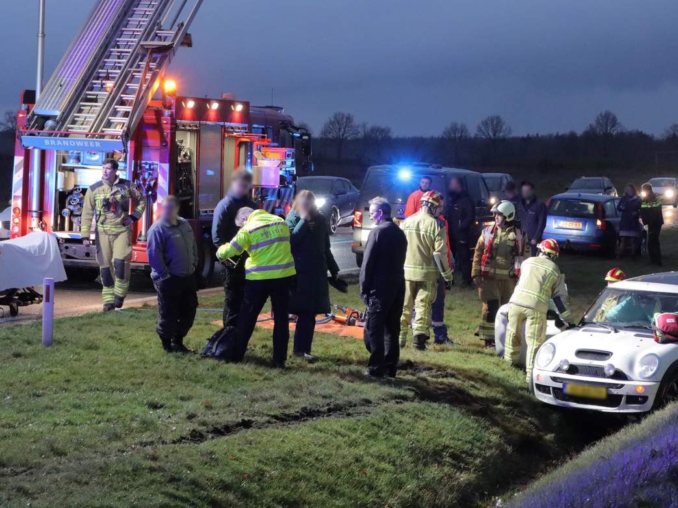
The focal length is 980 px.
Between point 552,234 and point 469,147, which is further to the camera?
point 469,147

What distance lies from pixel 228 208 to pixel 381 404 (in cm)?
263

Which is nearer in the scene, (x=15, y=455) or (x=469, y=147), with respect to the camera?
(x=15, y=455)

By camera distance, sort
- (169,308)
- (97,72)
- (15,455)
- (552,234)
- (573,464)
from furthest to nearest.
(552,234), (97,72), (169,308), (573,464), (15,455)

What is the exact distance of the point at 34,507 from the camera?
5.64m

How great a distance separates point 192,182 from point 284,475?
947 centimetres

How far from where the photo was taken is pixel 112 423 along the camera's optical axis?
7378mm

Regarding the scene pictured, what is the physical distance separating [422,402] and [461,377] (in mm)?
1097

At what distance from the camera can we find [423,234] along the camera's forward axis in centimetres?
1104

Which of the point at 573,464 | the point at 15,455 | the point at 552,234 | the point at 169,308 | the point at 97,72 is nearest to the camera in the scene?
the point at 15,455

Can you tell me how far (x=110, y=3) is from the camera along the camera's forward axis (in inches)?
629

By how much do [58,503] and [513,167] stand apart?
68286 millimetres

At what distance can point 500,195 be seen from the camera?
2269 cm

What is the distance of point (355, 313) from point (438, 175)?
511 cm

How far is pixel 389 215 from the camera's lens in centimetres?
973

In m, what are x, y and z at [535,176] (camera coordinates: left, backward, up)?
(-13.95, -68.98, 5.52)

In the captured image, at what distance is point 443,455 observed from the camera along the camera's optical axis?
8364mm

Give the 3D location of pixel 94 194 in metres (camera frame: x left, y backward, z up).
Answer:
(3.16, -12.74, 0.77)

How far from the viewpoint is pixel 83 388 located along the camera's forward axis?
328 inches

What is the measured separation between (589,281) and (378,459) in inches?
414

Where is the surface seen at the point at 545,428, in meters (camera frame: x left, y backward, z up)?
(-2.08, -9.80, -1.76)

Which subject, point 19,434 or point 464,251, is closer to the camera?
point 19,434

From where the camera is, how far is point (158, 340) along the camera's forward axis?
10.5 meters
